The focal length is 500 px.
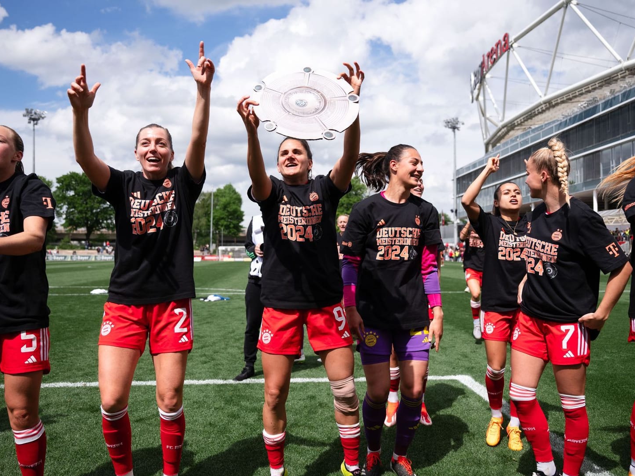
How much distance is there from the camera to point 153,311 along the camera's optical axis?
3235 millimetres

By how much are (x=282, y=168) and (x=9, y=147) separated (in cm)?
170

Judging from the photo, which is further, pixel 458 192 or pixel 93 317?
pixel 458 192

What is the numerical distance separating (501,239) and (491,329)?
2.68 feet

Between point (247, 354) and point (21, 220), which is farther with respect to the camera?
point (247, 354)

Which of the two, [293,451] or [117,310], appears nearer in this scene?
[117,310]

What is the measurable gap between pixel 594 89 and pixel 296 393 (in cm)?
6129

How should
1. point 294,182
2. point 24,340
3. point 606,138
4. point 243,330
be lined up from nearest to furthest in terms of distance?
point 24,340
point 294,182
point 243,330
point 606,138

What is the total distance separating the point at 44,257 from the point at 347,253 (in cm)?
200

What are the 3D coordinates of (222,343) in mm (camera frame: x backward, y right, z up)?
(-8392, -1569, -1750)

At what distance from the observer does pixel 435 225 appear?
12.6 feet

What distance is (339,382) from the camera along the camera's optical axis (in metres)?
3.33

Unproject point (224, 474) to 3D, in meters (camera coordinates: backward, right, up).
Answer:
(-3.57, -0.65, -1.67)

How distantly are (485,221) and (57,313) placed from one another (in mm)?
10273

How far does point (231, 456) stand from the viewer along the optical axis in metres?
3.90

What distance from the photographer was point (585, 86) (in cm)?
5449

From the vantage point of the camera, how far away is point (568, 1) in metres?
57.1

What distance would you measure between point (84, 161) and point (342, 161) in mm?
1619

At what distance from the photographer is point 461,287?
1822 cm

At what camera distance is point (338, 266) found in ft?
11.6

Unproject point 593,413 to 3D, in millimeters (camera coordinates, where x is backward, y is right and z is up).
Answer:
(-4697, 2633, -1669)

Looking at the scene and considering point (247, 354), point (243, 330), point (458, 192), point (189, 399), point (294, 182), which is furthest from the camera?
point (458, 192)

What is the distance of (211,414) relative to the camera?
486 centimetres
